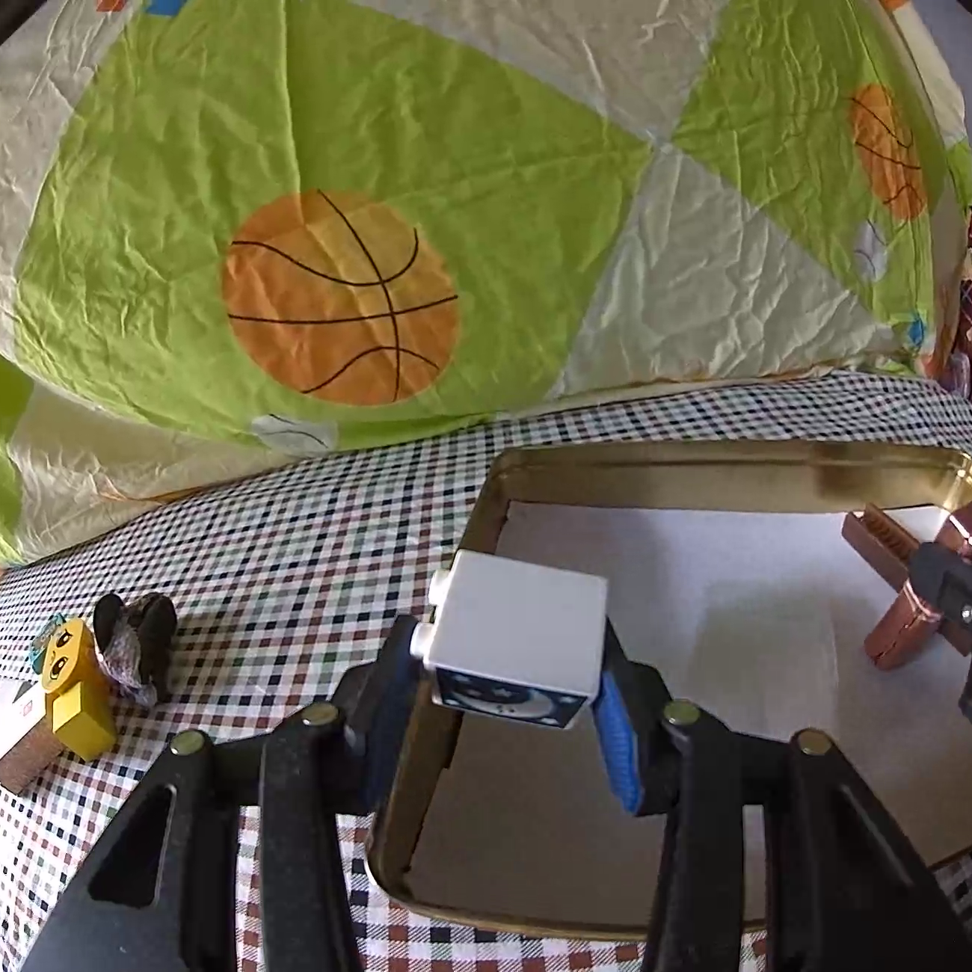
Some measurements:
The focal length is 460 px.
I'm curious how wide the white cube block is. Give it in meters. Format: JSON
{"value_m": 0.038}
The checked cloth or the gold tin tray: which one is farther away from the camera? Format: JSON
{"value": "checked cloth"}
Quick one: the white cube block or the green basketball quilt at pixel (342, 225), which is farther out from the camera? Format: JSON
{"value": "green basketball quilt"}
